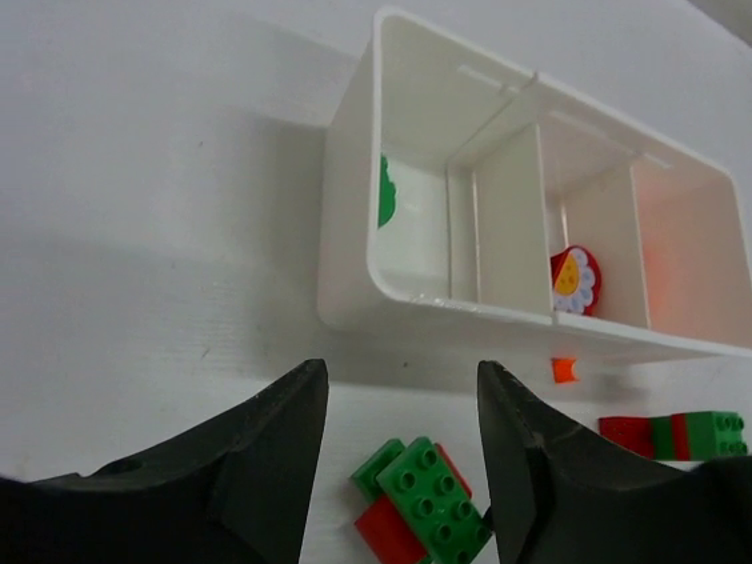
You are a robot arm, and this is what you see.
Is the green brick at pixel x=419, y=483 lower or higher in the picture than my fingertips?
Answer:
lower
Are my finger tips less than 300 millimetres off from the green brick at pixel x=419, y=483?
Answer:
yep
